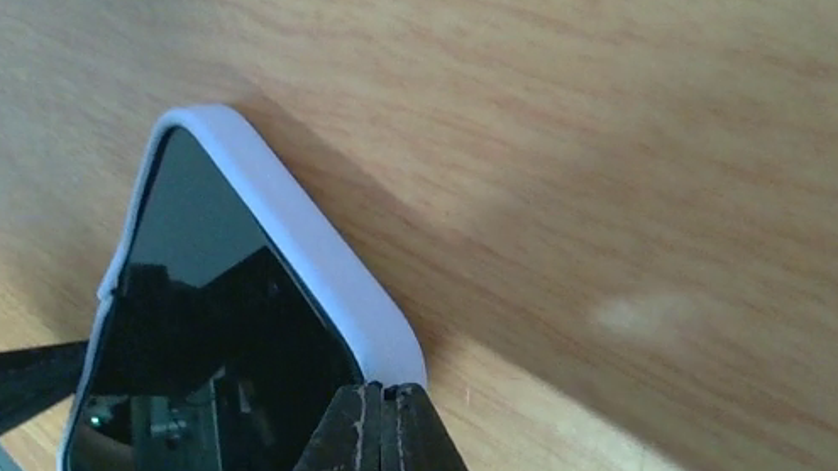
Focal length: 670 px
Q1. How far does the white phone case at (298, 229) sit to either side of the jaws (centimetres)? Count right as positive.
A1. -1.4

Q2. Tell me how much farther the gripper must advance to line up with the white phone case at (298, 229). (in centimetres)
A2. 2.6

